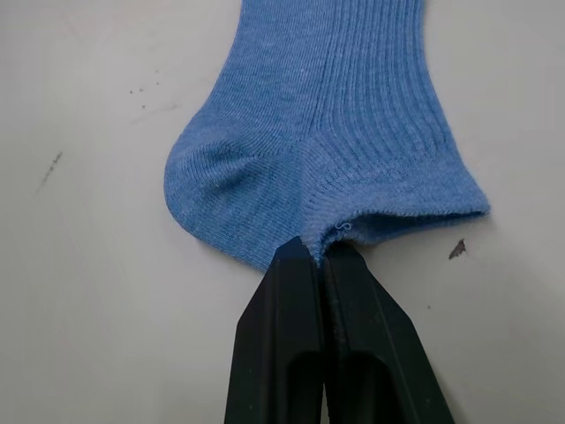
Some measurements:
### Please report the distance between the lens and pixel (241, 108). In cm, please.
13 centimeters.

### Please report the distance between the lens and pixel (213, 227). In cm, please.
11 centimeters.

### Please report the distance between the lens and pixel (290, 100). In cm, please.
13 centimeters.

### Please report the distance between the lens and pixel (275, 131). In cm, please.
12 centimeters.

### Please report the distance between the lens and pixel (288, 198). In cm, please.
11 centimeters.

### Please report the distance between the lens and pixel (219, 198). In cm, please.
11 centimeters.

